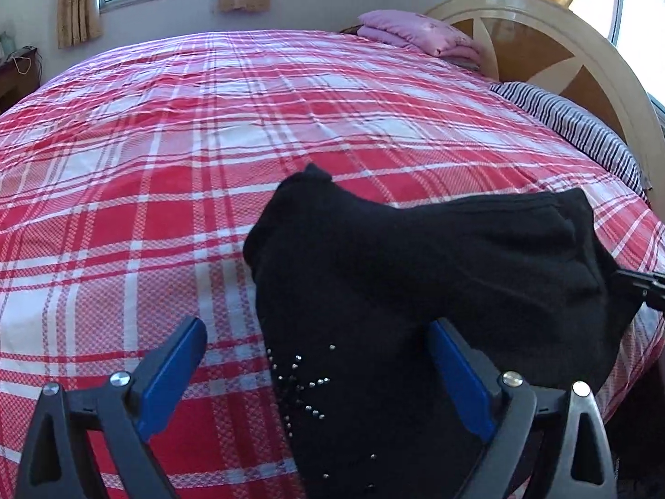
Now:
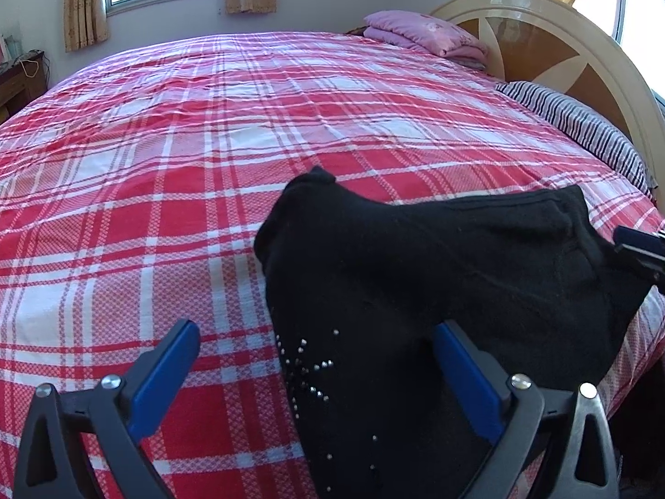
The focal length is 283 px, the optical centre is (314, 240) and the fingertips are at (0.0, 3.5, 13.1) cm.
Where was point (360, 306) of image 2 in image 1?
[356, 318]
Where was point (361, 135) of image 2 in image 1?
[355, 134]
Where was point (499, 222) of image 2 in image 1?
[498, 228]
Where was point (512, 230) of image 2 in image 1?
[512, 236]
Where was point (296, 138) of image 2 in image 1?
[287, 137]
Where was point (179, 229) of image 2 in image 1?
[165, 232]
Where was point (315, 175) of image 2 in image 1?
[310, 175]
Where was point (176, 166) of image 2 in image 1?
[164, 165]
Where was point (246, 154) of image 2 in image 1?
[236, 153]
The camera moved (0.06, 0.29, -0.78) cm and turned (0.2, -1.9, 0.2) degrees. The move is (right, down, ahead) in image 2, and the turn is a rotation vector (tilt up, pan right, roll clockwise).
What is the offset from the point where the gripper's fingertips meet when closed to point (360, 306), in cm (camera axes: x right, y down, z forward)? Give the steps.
In image 1: (356, 318)
Lens distortion: too large to triangulate
Depth ≈ 10.8 cm
Right of the camera = (x - centre x) · depth / focal length = (360 - 314) · 10.8 / 283 = 1.8 cm
Down from the camera = (y - centre y) · depth / focal length = (306 - 240) · 10.8 / 283 = 2.5 cm
Offset = (right, down, depth) - fingertips = (1.8, 2.5, 10.8) - (0.0, 3.5, 13.1) = (1.8, -1.0, -2.3) cm
Between the fingers? maybe
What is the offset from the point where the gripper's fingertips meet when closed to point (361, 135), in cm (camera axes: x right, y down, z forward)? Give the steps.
In image 1: (355, 134)
Lens distortion: small
Without the rotation = (355, 134) rotated by (-0.2, 1.9, -0.2) degrees = (364, 134)
Disparity in x = 364 - 361 = 3 px, too small to triangulate
Depth ≈ 26.9 cm
Right of the camera ≈ 4.8 cm
Down from the camera ≈ -10.6 cm
Offset = (right, down, depth) - fingertips = (4.8, -10.6, 26.9) - (0.0, 3.5, 13.1) = (4.8, -14.1, 13.8) cm
Between the fingers? no
